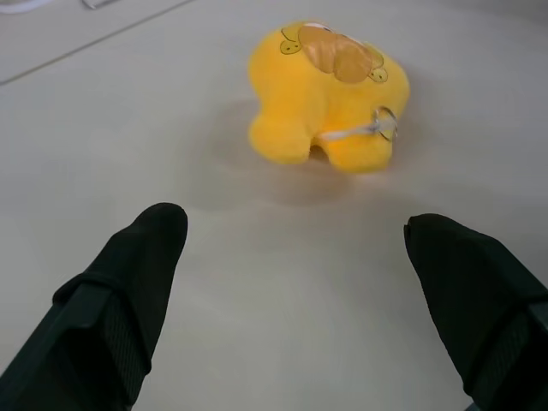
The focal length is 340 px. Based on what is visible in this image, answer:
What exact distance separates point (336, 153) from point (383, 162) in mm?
25

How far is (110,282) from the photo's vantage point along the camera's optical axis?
62mm

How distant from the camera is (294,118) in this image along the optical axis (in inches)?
7.04

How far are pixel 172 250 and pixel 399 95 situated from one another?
0.159m

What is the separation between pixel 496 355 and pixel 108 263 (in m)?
0.078

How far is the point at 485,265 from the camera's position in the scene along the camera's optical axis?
0.224 feet

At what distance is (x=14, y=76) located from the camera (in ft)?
1.078

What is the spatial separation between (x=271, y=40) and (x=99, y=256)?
162 millimetres

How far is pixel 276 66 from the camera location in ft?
0.598

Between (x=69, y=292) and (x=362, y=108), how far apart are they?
0.162 m

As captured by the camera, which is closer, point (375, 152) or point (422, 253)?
point (422, 253)

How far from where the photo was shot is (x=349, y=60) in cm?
18.0

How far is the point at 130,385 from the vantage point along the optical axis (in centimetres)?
6.6

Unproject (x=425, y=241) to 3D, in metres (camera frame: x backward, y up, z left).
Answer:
(-0.091, -0.009, -0.042)

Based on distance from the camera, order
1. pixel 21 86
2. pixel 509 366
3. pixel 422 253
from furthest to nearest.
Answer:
1. pixel 21 86
2. pixel 422 253
3. pixel 509 366

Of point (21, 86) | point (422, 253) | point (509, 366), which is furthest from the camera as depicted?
point (21, 86)

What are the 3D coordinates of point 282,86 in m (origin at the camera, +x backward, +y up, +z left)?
(-0.180, 0.065, -0.005)

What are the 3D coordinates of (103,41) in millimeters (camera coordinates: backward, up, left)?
(-341, 171, 175)

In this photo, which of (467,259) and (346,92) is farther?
(346,92)

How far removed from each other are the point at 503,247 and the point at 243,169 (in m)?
0.155

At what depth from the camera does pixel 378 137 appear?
0.585 feet

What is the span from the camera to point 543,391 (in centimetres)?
5.6

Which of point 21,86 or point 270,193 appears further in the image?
point 21,86
